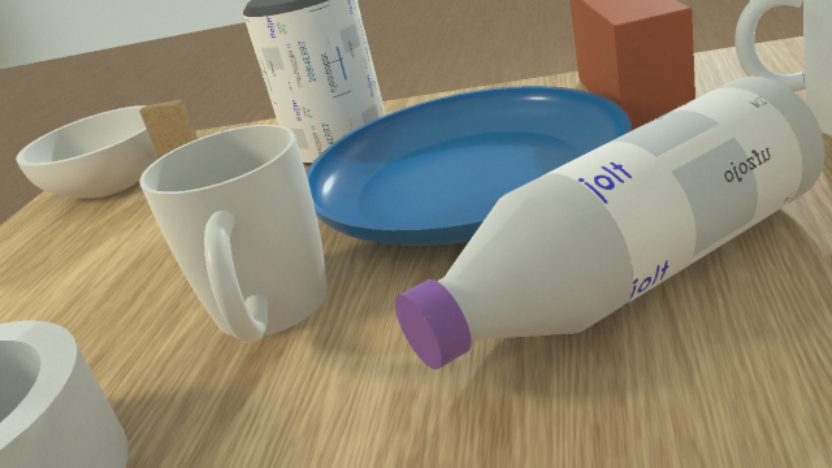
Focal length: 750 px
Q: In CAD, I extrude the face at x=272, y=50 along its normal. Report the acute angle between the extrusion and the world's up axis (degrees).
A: Around 90°
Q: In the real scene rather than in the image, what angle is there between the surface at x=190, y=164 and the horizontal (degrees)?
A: Around 89°
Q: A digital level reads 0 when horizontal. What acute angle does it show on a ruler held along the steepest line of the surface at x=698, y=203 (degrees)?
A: Around 70°
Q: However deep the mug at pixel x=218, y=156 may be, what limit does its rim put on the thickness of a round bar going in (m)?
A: Around 0.07 m
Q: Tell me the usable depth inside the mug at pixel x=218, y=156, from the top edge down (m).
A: Around 0.08 m
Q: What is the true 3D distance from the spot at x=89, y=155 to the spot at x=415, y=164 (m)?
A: Around 0.23 m
